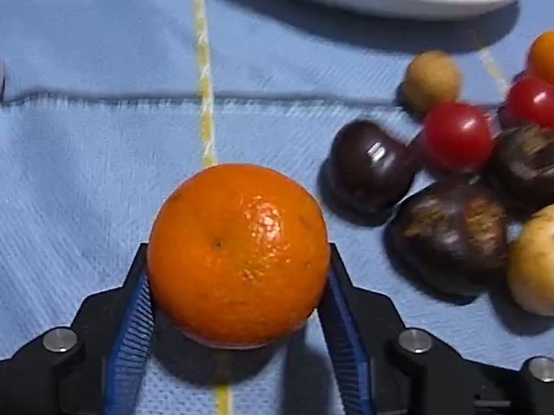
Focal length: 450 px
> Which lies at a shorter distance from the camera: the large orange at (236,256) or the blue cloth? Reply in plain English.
That's the large orange.
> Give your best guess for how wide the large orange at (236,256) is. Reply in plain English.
About 42 millimeters, judging by the image.
